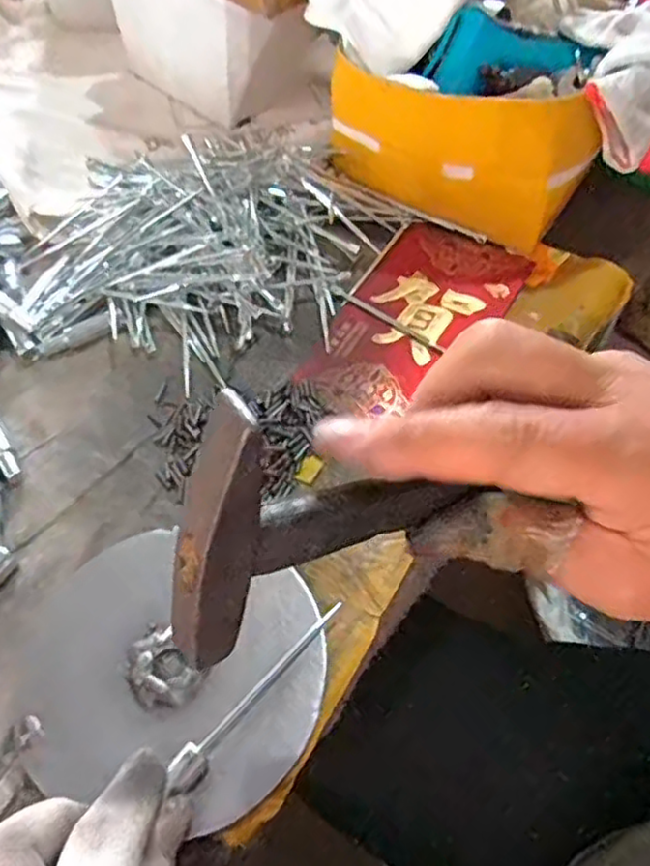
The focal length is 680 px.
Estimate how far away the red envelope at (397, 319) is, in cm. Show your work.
Edges: (474, 240), (334, 412)
Actual span: about 13.4 cm
Span in the image = sqrt((474 - 334)^2 + (412 - 240)^2) = 222 px
Depth = focal length * actual span / span in the image = 680 * 13.4 / 222 = 41.0 cm
